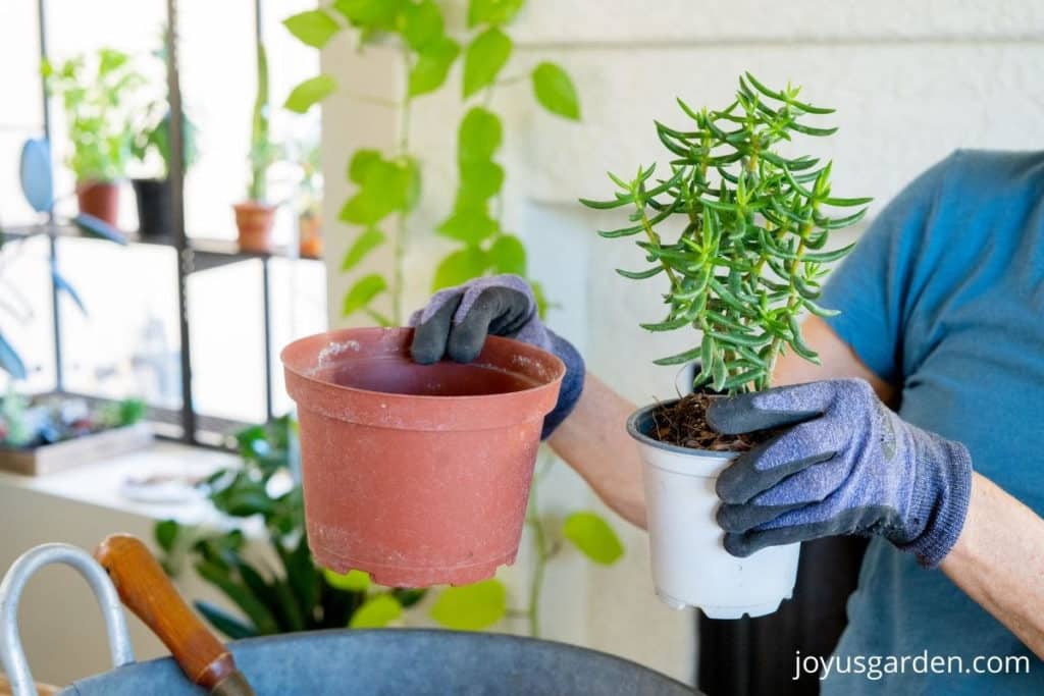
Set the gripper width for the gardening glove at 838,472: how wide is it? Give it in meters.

roughly 0.091 m

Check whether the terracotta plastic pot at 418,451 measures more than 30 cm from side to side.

No

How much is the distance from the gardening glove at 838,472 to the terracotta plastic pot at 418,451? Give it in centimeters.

Roughly 24.3 cm.

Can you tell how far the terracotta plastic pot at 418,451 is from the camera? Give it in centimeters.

It's roughly 107.5 cm from the lens.

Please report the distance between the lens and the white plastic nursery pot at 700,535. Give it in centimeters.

Its depth is about 109.9 cm.

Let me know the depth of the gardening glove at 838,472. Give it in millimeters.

Estimated at 1080 mm.

